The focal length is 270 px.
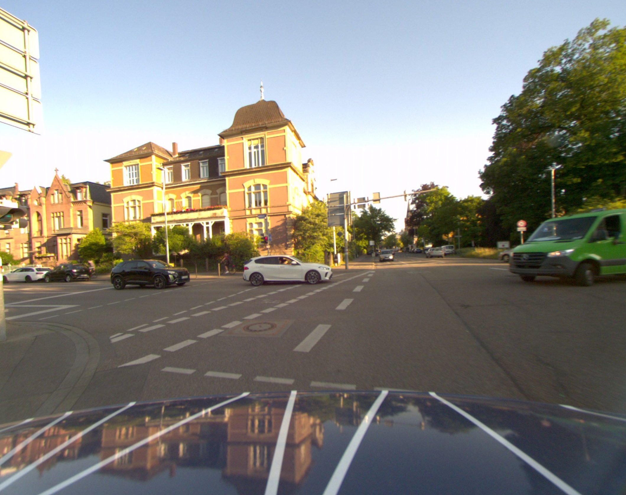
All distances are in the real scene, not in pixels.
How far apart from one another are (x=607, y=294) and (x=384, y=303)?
606 centimetres

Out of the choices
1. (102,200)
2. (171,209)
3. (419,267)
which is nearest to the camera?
(419,267)

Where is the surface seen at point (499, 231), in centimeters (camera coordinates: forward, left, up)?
(5078, -3298, 270)

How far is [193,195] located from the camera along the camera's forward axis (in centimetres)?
3214

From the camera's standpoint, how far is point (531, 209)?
41677mm

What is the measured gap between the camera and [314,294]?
10.2m

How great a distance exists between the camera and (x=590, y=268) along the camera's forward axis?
8.73 meters

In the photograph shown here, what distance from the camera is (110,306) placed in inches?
371

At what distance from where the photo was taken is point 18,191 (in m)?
39.2

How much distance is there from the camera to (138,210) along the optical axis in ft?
107

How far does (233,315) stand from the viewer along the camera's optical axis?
7.27 metres

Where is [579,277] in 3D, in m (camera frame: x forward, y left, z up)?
(9.07, -8.30, -0.96)

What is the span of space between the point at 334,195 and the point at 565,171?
3379 cm

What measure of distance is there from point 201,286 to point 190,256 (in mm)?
17329

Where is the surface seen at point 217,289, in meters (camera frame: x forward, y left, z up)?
(12.87, 4.78, -2.06)

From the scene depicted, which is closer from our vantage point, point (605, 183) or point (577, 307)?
point (577, 307)

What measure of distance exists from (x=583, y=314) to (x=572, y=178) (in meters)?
42.2

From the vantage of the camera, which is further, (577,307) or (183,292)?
(183,292)

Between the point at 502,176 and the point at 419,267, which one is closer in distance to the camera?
the point at 419,267

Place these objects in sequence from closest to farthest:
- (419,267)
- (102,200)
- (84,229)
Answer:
1. (419,267)
2. (84,229)
3. (102,200)

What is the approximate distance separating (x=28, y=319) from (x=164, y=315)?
4.68 m

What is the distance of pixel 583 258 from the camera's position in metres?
8.66

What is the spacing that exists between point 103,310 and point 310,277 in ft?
26.4
